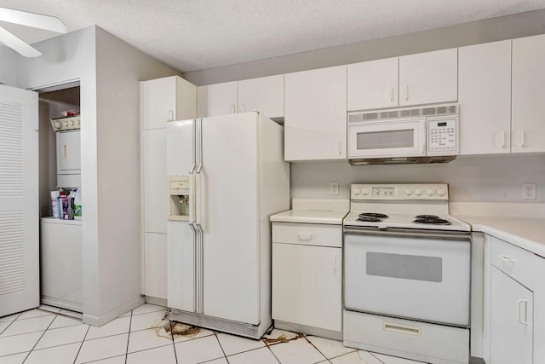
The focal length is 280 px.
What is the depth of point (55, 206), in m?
2.639
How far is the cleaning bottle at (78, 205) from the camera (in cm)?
253.5
